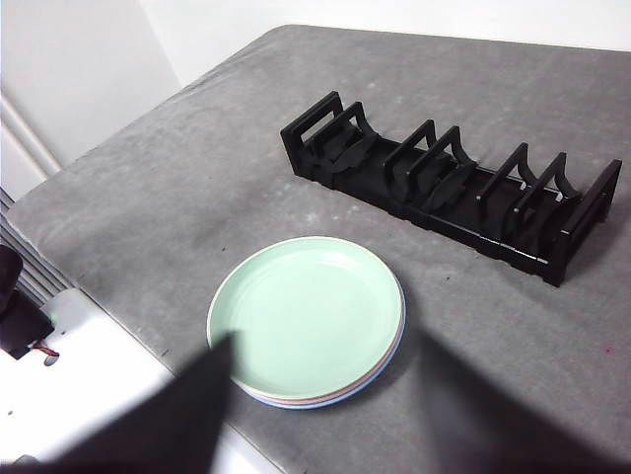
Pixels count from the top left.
Using depth, how far is the surface at (x=31, y=319) from the surface at (x=473, y=49) (centimetres)? No need to be exact. Digits only.

82

Is the surface at (x=164, y=314) less than 100 centimeters from the camera? True or false?

True.

Give me the range from the camera to the surface at (x=554, y=327). Give it in centimetres. No need to be exact. Digits only.

42

Which one is closer up, the surface at (x=556, y=371) or the surface at (x=31, y=319)?

surface at (x=556, y=371)

How far into the scene is the surface at (x=74, y=144), counting from the camera (centimetres)? No need to be exact. Digits only.

153

The surface at (x=473, y=49) and the surface at (x=372, y=336): which one is nearer to the camera?

surface at (x=372, y=336)

Kindly provide the distance between the surface at (x=164, y=314) and the surface at (x=74, y=144). Give it in centimetres. No need to be exact. Digits only.

125

